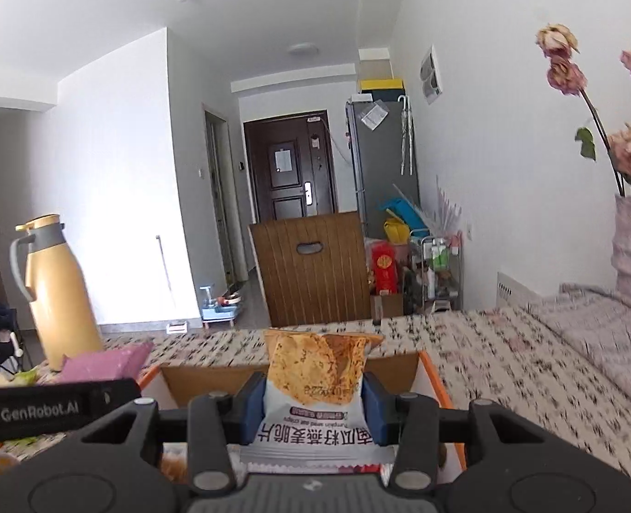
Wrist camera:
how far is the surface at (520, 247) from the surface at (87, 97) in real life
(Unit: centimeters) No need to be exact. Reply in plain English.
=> Measured point to point, the surface at (87, 97) and the surface at (520, 247) are 349 cm apart.
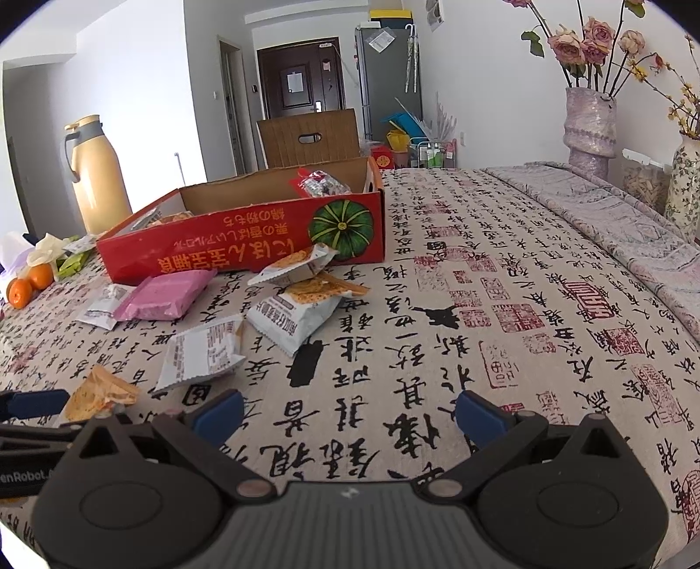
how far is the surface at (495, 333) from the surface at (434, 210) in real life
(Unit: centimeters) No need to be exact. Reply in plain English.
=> Measured point to point, the surface at (434, 210) and the surface at (495, 333) are 27 cm apart.
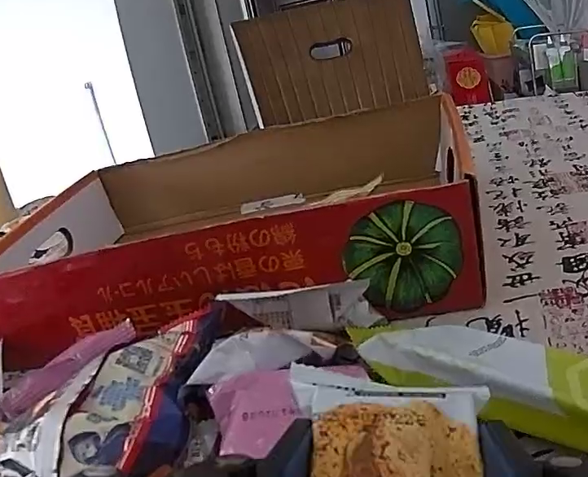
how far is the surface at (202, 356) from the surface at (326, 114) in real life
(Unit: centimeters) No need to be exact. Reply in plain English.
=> Measured point to point, the surface at (326, 114) and the surface at (202, 356) are 106 cm apart.
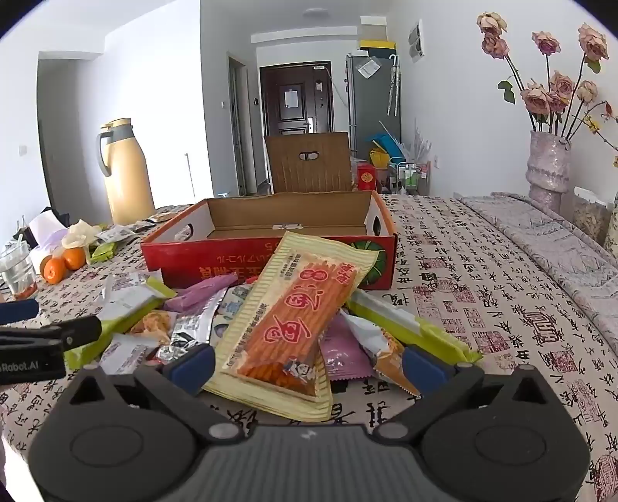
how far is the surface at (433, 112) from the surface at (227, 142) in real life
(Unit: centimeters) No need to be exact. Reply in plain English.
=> Measured point to point, the surface at (227, 142) and the surface at (433, 112) are 234 cm apart.
